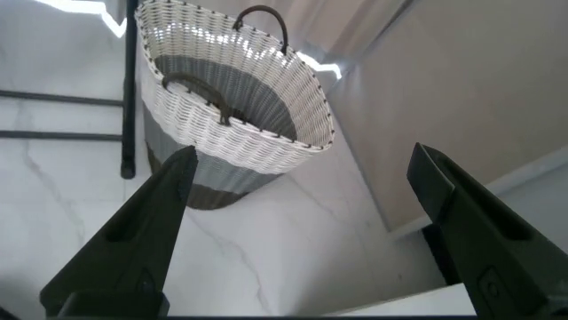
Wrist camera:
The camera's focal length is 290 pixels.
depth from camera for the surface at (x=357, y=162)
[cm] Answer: Estimated at 133.9 centimeters.
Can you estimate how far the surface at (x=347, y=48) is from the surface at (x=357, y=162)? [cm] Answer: 70.8 centimeters or so.
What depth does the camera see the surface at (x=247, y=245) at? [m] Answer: Depth: 0.895 meters.
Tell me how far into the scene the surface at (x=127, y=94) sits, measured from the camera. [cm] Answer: It's about 91.4 centimeters away.
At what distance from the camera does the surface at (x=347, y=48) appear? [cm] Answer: 163.2 centimeters, roughly.
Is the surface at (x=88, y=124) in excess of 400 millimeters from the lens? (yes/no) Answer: yes
